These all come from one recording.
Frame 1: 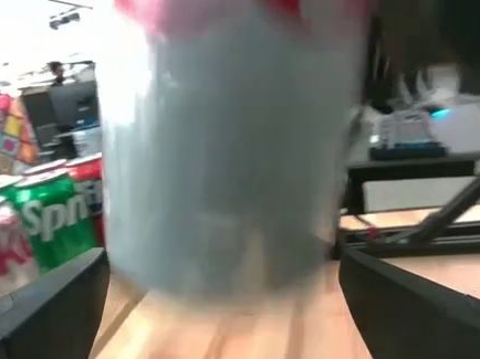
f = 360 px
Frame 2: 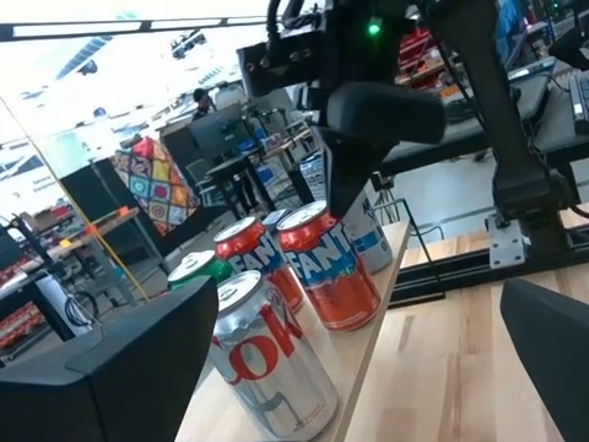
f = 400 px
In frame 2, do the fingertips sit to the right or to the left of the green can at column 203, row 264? right
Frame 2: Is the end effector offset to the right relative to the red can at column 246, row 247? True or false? True.
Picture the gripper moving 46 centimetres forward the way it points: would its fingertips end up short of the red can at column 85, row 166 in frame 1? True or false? False.
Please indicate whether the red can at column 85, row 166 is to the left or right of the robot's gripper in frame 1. left
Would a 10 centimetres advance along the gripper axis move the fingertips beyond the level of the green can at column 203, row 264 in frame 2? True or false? False.
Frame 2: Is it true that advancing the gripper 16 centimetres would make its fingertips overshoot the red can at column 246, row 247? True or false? False.
